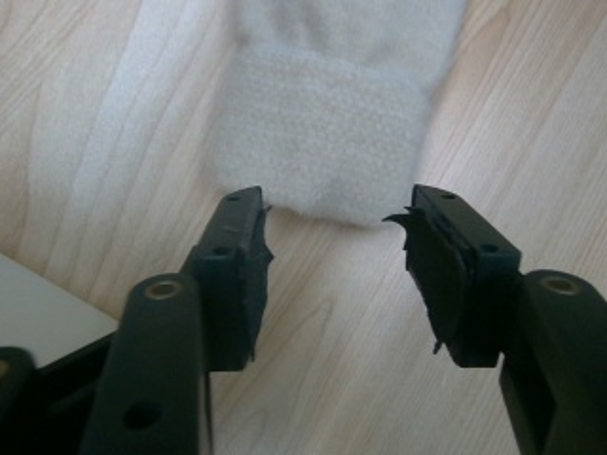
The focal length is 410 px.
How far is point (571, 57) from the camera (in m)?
0.178
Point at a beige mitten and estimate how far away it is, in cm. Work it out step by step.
Pixel: (336, 71)
Endpoints: (229, 77), (430, 116)
Apparent size = sqrt((430 - 229)^2 + (116 - 77)^2) = 205 px
Actual size: about 8.1 cm
Depth = focal length * actual size / apparent size = 410 * 8.1 / 205 = 16.2 cm
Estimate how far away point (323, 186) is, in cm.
15.6
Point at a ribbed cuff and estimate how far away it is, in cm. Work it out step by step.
Pixel: (321, 127)
Endpoints: (221, 112), (416, 160)
Apparent size = sqrt((416 - 221)^2 + (160 - 112)^2) = 201 px
Actual size: about 7.8 cm
Depth = focal length * actual size / apparent size = 410 * 7.8 / 201 = 15.9 cm
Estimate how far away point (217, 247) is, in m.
0.083
